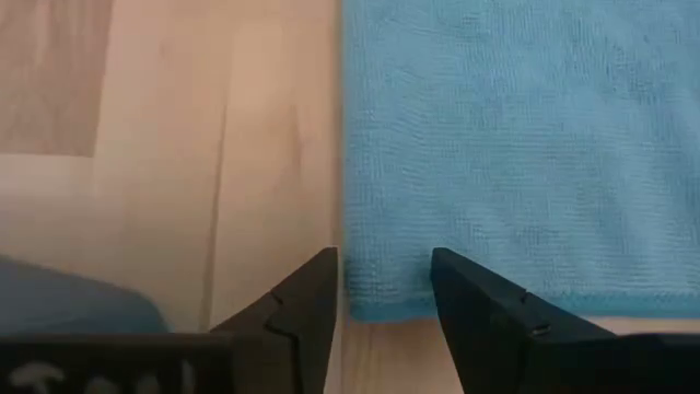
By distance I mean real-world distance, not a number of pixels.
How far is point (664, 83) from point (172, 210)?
18.3 cm

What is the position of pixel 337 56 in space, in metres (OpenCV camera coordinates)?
(-0.005, -0.051, 0.127)

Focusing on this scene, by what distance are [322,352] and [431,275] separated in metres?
0.043

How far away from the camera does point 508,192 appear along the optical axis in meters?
0.122

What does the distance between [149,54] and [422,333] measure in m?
0.133

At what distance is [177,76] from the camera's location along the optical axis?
12.3 centimetres

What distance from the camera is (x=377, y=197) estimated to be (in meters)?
0.118

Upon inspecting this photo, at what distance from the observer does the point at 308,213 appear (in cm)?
12.0

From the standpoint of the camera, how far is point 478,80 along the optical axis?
126 millimetres

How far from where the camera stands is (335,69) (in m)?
0.126

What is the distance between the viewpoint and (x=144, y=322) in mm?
112

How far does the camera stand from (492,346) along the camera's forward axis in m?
0.069

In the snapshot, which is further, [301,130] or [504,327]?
[301,130]

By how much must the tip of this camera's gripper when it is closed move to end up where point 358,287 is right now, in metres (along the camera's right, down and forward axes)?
(-0.009, 0.009, 0.004)

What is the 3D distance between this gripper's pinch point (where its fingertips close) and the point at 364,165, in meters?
0.032

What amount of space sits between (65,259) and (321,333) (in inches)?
3.68

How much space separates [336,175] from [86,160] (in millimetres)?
83

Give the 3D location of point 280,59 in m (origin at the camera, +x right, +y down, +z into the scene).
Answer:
(-0.025, -0.050, 0.125)

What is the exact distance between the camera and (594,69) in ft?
0.425

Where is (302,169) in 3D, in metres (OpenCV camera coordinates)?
(-0.017, -0.010, 0.121)

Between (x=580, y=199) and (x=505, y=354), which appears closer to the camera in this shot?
(x=505, y=354)

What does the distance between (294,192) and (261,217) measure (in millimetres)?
14

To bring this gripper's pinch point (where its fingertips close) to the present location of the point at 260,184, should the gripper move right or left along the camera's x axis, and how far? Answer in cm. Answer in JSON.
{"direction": "left", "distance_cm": 4.1}

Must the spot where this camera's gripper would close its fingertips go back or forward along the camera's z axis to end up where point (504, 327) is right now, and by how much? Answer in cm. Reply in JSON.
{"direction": "back", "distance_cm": 4.5}

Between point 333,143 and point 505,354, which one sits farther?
point 333,143
